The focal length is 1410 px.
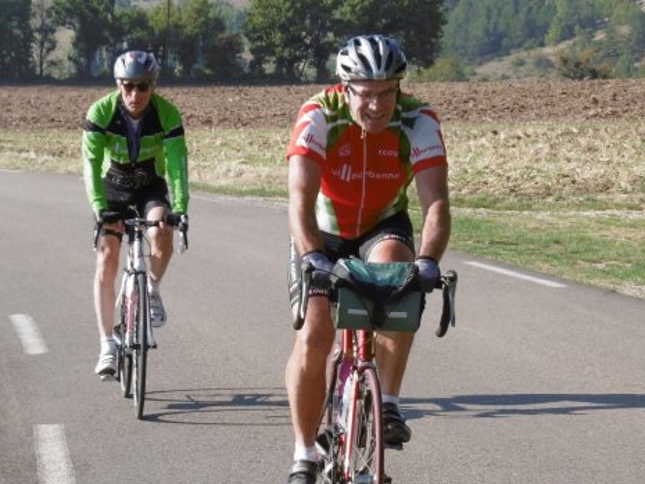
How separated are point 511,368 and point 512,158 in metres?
18.8

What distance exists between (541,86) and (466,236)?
4182cm

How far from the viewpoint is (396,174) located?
18.4ft

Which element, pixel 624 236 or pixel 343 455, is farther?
pixel 624 236

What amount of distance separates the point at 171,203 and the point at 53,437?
222 centimetres

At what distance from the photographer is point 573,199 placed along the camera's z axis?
21201 millimetres

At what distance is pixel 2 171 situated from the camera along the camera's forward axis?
28456mm

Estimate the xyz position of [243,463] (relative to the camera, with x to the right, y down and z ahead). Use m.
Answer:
(-0.38, 1.07, 6.76)

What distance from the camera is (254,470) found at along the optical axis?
6629mm

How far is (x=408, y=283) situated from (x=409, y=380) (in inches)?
149

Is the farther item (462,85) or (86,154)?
(462,85)

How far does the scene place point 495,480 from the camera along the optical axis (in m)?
6.41

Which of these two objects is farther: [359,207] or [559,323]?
[559,323]

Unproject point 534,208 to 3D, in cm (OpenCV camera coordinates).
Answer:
(306, -48, 2039)

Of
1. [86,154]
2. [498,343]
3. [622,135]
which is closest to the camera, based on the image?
[86,154]

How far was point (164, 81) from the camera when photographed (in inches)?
3125

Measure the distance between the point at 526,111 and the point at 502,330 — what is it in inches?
1530

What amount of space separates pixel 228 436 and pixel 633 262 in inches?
315

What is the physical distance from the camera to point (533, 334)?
10.2 meters

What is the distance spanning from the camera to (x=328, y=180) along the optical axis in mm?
5641

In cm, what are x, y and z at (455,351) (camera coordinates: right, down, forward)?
(91, 75, 967)

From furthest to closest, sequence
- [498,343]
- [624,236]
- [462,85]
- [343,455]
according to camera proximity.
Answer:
[462,85] → [624,236] → [498,343] → [343,455]

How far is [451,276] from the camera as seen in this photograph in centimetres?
509
